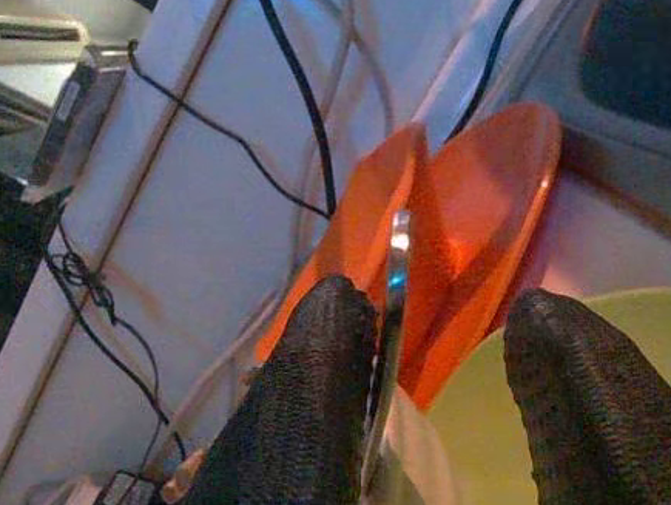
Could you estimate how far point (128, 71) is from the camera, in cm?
45.2 centimeters.
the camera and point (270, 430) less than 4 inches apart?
Yes.
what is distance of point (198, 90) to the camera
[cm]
45.8 centimeters.
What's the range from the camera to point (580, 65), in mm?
334 millimeters.
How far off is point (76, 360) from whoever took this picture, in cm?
54.6 centimeters.
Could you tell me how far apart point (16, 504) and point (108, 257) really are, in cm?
27.9 centimeters.
